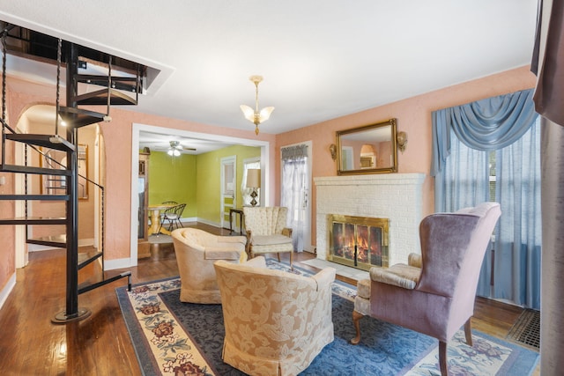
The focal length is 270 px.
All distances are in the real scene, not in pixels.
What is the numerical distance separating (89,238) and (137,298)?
3726 millimetres

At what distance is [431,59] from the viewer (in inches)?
103

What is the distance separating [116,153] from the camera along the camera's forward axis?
4148 mm

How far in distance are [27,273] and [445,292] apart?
514 centimetres

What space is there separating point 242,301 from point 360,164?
3.18 meters

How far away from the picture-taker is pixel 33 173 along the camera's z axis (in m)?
2.08

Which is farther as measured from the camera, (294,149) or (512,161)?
(294,149)

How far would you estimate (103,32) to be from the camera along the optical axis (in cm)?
217

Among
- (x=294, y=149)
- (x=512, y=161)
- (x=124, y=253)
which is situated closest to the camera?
(x=512, y=161)

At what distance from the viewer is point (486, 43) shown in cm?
234

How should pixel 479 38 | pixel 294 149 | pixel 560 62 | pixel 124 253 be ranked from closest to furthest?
pixel 560 62 < pixel 479 38 < pixel 124 253 < pixel 294 149

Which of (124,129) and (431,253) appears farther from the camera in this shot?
(124,129)

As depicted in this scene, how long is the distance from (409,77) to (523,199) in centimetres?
170

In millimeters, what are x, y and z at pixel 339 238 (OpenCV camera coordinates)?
(973, 847, 4516)

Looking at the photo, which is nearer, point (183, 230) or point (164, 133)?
point (183, 230)

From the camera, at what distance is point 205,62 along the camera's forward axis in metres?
2.68

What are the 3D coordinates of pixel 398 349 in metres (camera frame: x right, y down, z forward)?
(0.91, 1.26, 2.10)

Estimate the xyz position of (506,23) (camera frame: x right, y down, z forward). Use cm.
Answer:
(172, -126, 205)

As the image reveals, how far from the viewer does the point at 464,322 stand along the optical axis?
2.02 m

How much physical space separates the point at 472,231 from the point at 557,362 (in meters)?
1.38

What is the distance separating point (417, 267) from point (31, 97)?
4.95m

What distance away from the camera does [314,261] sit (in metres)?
4.59

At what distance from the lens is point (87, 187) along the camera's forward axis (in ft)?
18.6
